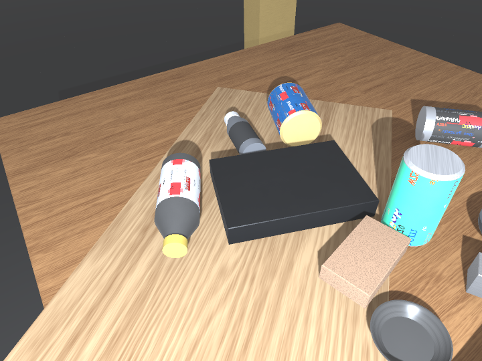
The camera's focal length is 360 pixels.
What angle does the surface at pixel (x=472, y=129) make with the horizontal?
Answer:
61 deg
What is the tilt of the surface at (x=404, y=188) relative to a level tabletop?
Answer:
90 deg
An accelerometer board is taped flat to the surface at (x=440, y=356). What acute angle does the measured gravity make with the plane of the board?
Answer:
50 deg
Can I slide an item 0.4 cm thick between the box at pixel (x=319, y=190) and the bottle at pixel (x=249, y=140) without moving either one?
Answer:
yes
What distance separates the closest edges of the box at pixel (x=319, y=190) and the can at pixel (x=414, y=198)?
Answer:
1.0 cm
